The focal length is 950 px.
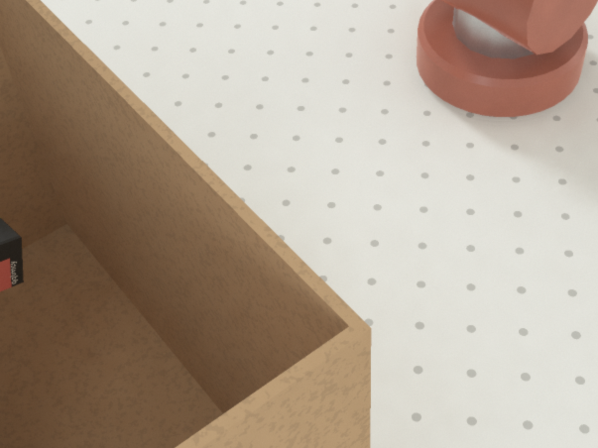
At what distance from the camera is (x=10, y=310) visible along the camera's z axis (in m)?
0.574

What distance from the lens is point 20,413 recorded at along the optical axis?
0.528 m

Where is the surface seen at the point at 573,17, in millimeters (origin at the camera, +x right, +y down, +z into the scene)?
(181, -137, 625)

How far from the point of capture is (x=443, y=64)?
2.132 ft

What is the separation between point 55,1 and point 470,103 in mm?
352

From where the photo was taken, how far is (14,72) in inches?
19.99

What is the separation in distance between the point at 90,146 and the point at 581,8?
0.351 m

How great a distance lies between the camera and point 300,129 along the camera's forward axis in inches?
26.13

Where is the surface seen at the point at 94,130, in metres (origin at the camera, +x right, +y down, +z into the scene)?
(-0.092, -0.042, 0.430)

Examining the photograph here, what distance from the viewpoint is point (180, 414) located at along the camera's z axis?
0.522 metres

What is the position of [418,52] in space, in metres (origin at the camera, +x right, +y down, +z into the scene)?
(0.086, -0.124, 0.682)

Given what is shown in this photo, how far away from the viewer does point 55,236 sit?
609 mm

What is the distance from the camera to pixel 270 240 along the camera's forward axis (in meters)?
0.318

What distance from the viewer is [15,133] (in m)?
0.544
